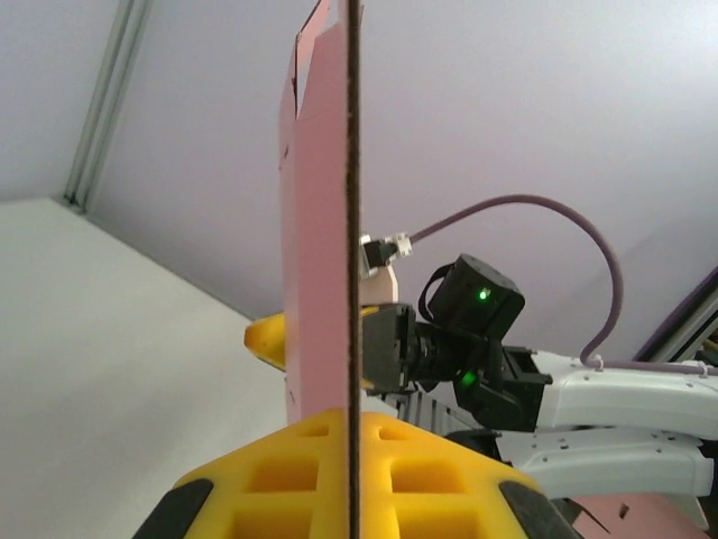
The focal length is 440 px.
Depth to the spot at 517,263, please.
A) 15.7 centimeters
B) 33.6 centimeters
C) 71.6 centimeters
D) 152.9 centimeters
C
Can you measure the spot at 557,375 to the spot at 230,244?
A) 59.8 centimeters
B) 32.5 centimeters
A
what depth is the spot at 623,131 at
A) 29.8 centimeters
B) 62.7 centimeters
B
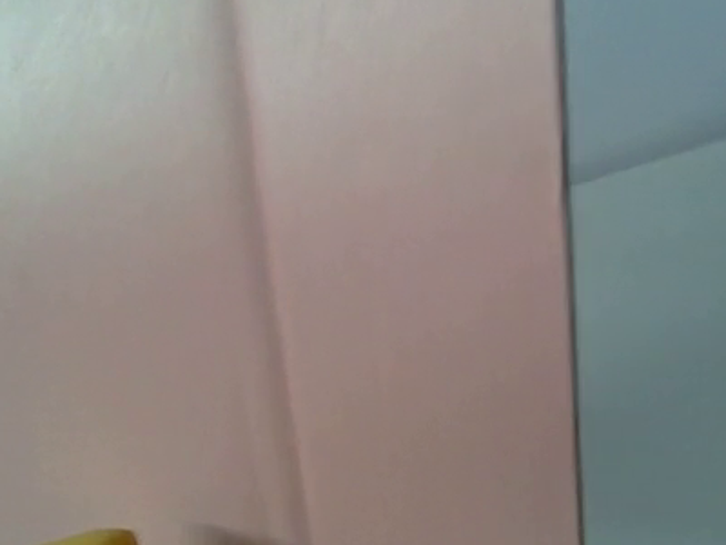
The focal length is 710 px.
Depth to the spot at 688,507, please.
A) 53.8 centimeters
B) 33.6 centimeters
B
Can you measure the spot at 708,108 to the spot at 719,220?
A) 49.4 centimeters
B) 18.1 centimeters
C) 29.9 centimeters
B
what depth is the spot at 659,280 at
A) 77.3 centimeters
B) 50.4 centimeters
B
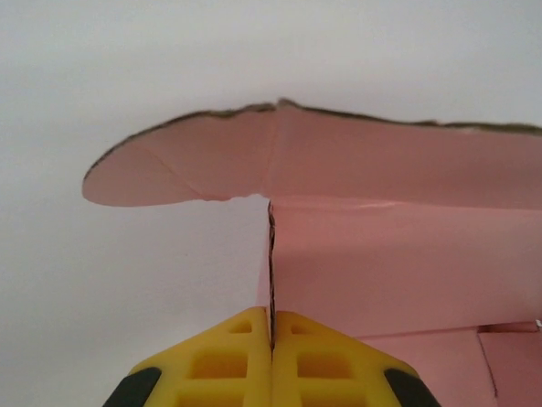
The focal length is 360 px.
Depth to the spot at 93,125, please.
A) 37.4 centimeters
B) 25.8 centimeters
B
Can you measure the spot at 408,352 to the spot at 93,125?
A) 42.9 centimeters
B) 25.1 centimeters
C) 14.7 centimeters
B
what depth is the spot at 297,344 at
A) 3.6 centimeters
B) 1.8 centimeters
C) 7.3 centimeters
C
